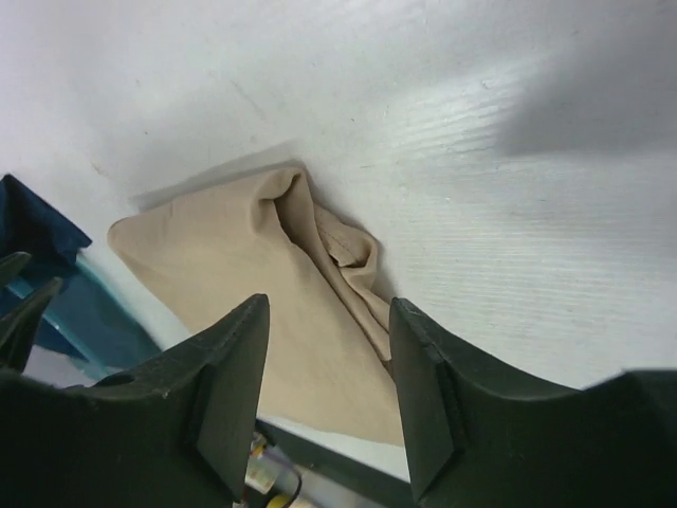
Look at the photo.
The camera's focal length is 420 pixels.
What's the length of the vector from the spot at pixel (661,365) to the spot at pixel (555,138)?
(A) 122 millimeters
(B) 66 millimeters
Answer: A
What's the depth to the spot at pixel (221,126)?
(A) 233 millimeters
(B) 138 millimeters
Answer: A
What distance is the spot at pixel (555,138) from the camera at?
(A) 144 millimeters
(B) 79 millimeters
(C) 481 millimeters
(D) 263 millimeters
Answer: A
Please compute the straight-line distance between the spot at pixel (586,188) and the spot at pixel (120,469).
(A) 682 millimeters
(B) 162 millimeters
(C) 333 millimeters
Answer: B
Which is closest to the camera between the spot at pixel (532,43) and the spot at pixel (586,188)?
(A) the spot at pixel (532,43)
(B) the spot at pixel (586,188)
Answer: A
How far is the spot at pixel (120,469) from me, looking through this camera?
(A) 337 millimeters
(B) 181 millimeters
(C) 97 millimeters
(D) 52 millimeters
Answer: D
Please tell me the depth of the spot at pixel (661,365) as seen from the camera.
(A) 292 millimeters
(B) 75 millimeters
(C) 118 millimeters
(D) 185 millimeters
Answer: D
